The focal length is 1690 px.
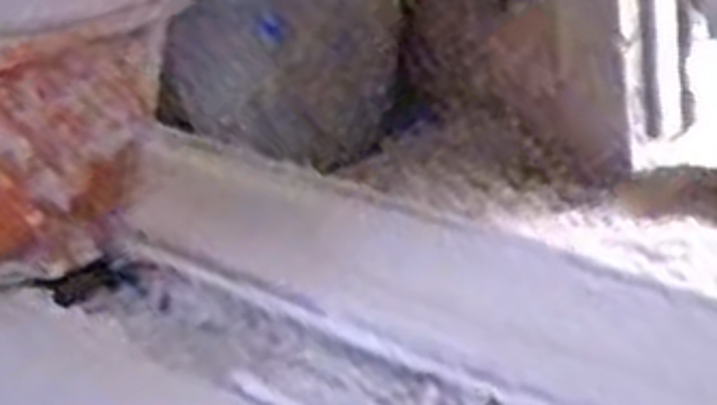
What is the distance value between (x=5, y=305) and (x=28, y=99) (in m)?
0.149

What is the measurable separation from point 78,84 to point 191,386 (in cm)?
18.5

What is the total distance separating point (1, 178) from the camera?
1009 mm

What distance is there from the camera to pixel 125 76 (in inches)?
39.96

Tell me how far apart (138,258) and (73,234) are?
75 millimetres

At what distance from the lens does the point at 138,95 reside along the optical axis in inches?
40.62

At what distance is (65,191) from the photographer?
102.2 centimetres

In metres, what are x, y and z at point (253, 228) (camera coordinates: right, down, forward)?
(-0.069, 0.017, 1.127)

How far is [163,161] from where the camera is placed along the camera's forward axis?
3.765 feet

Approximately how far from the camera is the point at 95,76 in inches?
39.18

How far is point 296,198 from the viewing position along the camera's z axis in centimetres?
113.5

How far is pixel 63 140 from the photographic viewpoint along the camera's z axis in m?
1.001

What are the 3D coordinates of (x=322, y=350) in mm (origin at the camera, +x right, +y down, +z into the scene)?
(-21, 87, 997)

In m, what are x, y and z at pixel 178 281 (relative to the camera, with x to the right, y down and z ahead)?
(-0.115, 0.051, 1.097)

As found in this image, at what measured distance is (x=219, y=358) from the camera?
106.5cm

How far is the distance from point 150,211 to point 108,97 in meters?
0.127

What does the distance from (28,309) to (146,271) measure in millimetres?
81
